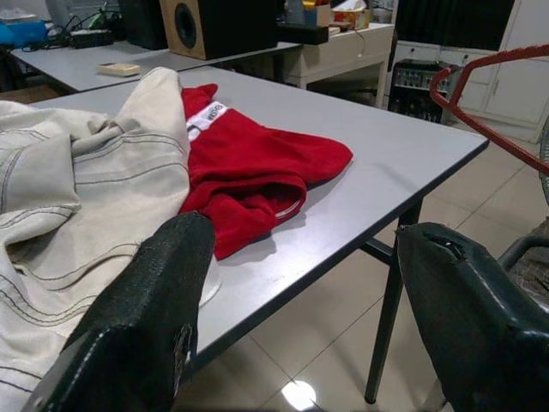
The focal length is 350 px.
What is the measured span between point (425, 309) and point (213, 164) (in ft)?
1.058

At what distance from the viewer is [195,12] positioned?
921 millimetres

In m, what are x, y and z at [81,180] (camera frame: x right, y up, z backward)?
(-0.178, 0.025, -0.316)

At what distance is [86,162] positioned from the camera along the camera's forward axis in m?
0.325

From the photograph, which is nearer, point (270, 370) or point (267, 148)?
point (267, 148)

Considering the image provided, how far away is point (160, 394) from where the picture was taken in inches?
2.64

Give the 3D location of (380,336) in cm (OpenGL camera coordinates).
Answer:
(22.9, -28.2, -76.3)

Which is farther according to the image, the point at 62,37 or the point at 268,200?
the point at 62,37

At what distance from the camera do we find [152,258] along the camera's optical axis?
70 millimetres

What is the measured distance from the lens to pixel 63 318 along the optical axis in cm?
19.3

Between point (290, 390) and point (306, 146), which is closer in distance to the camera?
point (306, 146)

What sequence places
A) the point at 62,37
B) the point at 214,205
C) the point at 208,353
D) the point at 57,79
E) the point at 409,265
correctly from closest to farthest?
the point at 409,265
the point at 208,353
the point at 214,205
the point at 57,79
the point at 62,37

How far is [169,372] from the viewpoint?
0.069 m

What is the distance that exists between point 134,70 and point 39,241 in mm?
727

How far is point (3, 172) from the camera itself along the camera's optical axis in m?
0.281

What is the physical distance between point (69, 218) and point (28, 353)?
14.4cm

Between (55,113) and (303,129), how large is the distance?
0.336 meters

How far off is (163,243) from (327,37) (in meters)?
1.195

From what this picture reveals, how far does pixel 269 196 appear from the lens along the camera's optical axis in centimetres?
34.0

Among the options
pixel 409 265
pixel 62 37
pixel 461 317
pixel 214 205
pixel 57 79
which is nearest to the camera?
pixel 461 317

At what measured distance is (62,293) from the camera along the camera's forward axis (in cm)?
21.2

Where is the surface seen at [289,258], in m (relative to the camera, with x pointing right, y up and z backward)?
(0.011, -0.044, -0.300)

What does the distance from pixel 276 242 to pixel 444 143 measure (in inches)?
12.37
